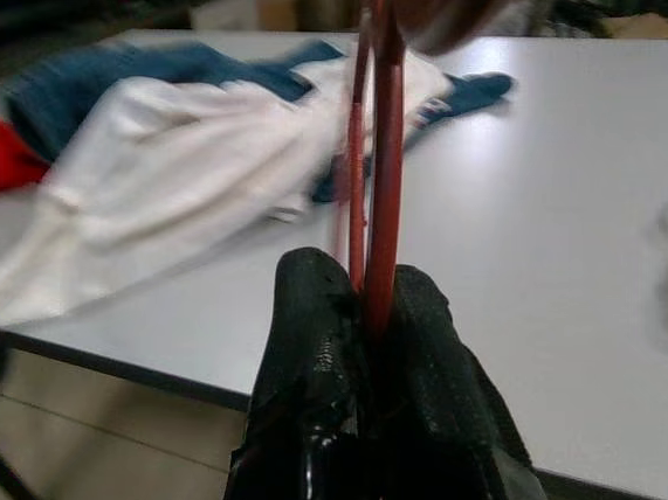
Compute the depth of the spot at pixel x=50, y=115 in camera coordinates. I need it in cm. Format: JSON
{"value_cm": 30.4}
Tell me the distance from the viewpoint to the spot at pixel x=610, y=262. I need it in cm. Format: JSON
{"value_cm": 29.0}
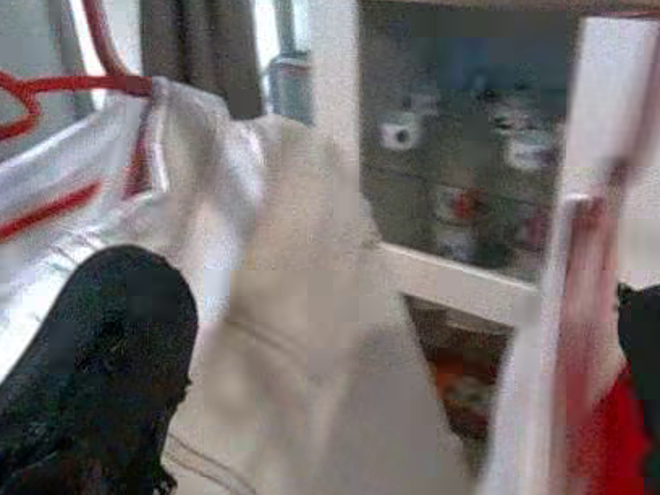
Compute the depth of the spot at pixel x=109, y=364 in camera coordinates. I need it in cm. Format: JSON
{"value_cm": 7.7}
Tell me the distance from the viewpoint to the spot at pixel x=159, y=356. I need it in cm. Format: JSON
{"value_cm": 8.8}
